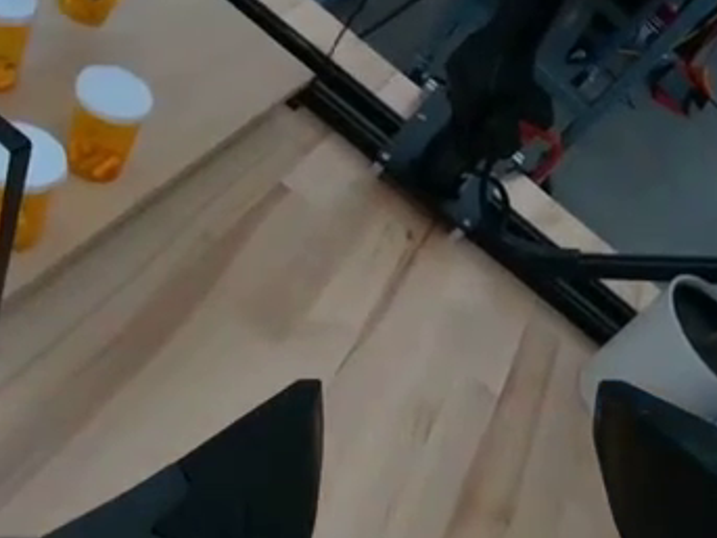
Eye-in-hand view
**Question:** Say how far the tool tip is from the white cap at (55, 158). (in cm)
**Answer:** 34 cm.

